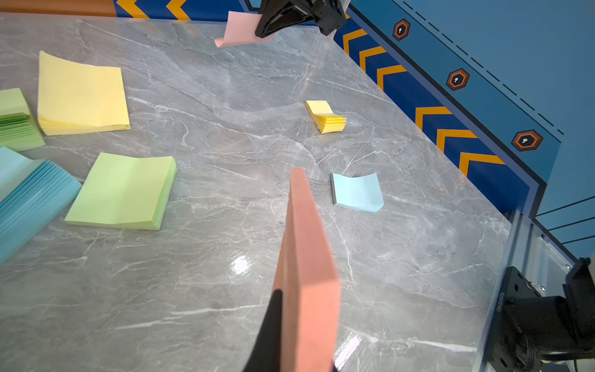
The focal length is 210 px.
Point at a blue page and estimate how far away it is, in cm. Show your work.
Location: (356, 191)
Opposite edges: (332, 192), (381, 192)
Size in pixels = 381 - 332 = 49 px
Real size ≈ 7.7 cm
Depth = focal length · real size / size in pixels = 210 · 7.7 / 49 = 33.0 cm
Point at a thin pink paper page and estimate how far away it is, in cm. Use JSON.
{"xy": [242, 22], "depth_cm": 25.7}
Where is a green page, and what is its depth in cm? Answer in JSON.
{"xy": [118, 198], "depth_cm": 21.4}
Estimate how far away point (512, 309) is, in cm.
32.3
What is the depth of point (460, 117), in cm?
54.2
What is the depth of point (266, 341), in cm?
6.5
